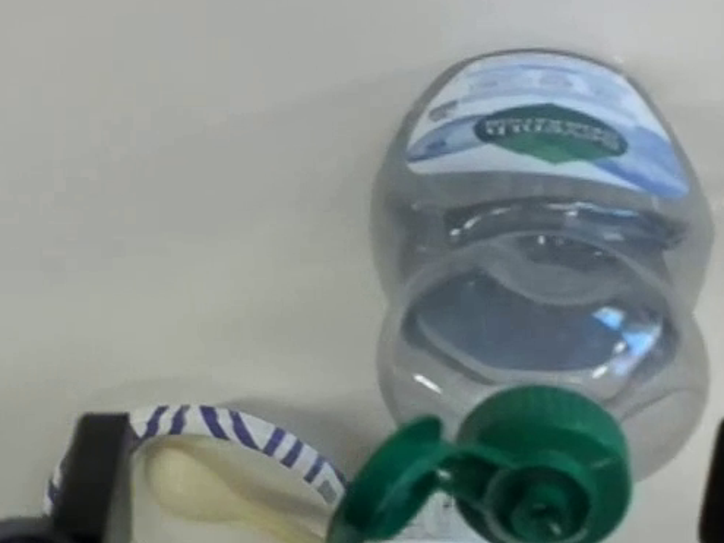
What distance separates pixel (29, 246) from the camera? 42.4 cm
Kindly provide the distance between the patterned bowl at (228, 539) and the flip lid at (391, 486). 31.4 cm
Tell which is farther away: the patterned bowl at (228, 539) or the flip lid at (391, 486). the patterned bowl
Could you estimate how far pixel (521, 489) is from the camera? 17.5 cm
